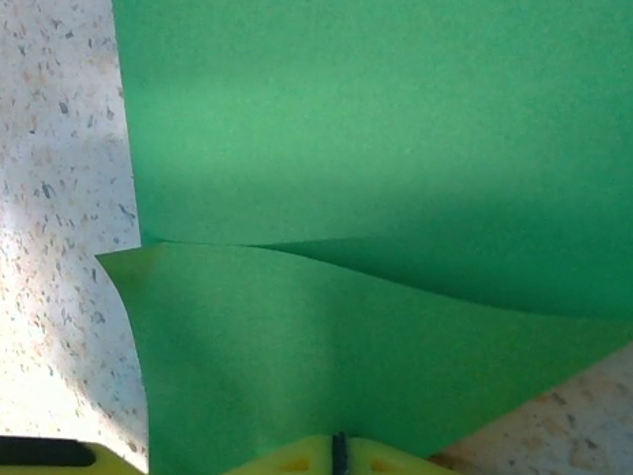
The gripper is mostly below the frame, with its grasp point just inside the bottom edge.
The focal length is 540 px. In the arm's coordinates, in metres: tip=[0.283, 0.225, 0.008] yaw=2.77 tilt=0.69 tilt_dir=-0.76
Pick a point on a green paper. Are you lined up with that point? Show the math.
Green paper: at (450, 118)
Going straight down, the gripper lands at: (346, 460)
Gap right in the picture ≈ 0.018 m
Gap up in the picture ≈ 0.058 m
Picture right, in the arm's axes = (cos(yaw), sin(yaw)) = (cos(2.77), sin(2.77)) = (-0.932, 0.363)
Picture up, in the arm's axes = (-sin(yaw), cos(yaw)) = (-0.363, -0.932)
Move = gap right × picture right + gap up × picture up = 0.018 × (-0.932, 0.363) + 0.058 × (-0.363, -0.932) = (-0.038, -0.048) m
New position = tip + move = (0.283, 0.225) + (-0.038, -0.048) = (0.245, 0.177) m
Length of the move = √((-0.038)² + (-0.048)²) = 0.061 m
Lined up (within 0.02 m)? 0.061 ≥ 0.02, so no
